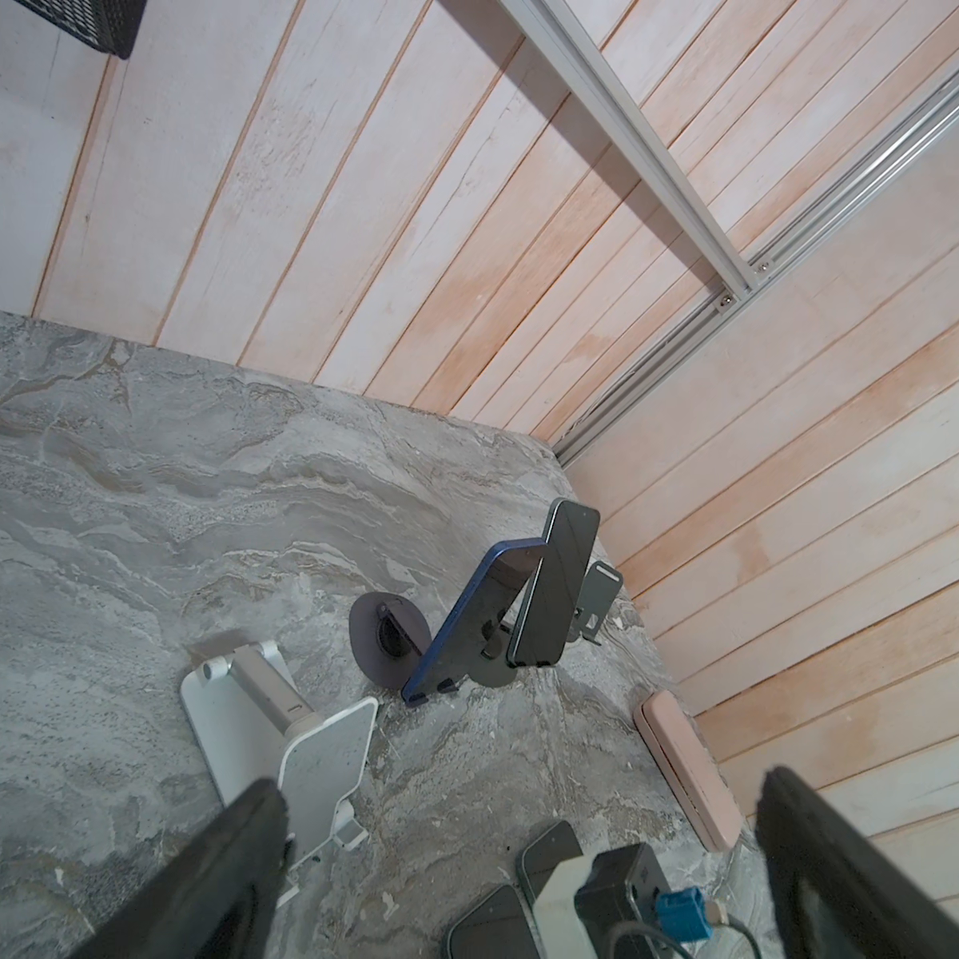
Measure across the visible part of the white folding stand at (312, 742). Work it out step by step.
Actual size: about 9.8 cm
Edge pixels: (213, 779), (374, 719)
Size in the image = sqrt((374 - 213)^2 + (779 - 719)^2) = 172 px
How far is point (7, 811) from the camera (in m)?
0.25
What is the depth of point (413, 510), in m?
0.57
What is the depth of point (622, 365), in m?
0.86
